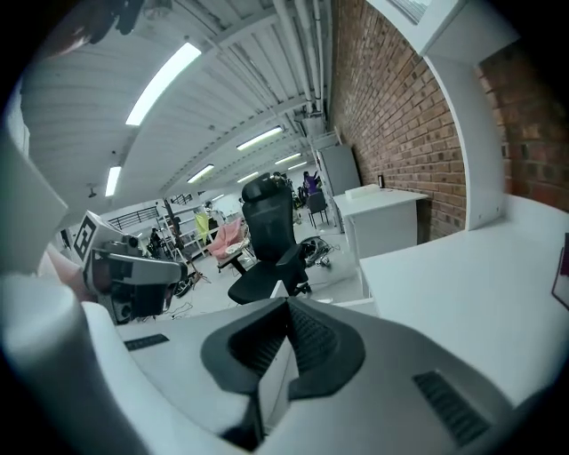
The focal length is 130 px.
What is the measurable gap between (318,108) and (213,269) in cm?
410.3

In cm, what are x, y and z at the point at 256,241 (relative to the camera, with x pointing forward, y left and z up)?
(117.5, 28.3, -9.2)

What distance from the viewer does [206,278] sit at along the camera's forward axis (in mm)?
2328

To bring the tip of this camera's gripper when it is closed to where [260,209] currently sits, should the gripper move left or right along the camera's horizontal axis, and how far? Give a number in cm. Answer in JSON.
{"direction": "left", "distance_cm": 22.8}

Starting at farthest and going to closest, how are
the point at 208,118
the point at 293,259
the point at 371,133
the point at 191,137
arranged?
1. the point at 191,137
2. the point at 208,118
3. the point at 371,133
4. the point at 293,259

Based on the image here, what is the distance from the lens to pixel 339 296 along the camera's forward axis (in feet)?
3.632

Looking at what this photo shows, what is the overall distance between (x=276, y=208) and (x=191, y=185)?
180.94 inches

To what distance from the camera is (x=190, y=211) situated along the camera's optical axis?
12.820 ft

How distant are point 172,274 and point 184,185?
527.6 centimetres

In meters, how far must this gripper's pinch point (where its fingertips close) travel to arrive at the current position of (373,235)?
0.918

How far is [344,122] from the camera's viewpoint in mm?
1771

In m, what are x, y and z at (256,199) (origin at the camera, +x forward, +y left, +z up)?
(1.098, 0.268, 0.266)

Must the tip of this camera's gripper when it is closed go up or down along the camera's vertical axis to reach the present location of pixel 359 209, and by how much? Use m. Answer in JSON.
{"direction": "up", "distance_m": 0.200}

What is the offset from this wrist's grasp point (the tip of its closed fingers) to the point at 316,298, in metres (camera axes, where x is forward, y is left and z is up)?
(1.083, -0.273, -0.589)

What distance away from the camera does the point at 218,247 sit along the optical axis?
7.469 ft

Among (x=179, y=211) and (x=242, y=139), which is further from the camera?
(x=179, y=211)

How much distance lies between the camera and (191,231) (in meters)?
3.764

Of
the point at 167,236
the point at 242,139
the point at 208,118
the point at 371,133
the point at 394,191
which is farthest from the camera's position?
the point at 167,236

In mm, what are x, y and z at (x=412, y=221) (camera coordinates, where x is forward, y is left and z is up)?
(704, -834, 63)

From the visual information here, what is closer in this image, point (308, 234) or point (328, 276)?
point (328, 276)

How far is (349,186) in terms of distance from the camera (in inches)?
82.32

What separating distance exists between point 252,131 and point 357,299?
12.769ft

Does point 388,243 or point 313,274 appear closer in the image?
point 388,243

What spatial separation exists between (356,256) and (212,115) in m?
3.227

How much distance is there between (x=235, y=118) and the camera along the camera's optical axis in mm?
2206

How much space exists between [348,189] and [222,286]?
260.4 centimetres

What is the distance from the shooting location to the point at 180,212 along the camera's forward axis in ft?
12.100
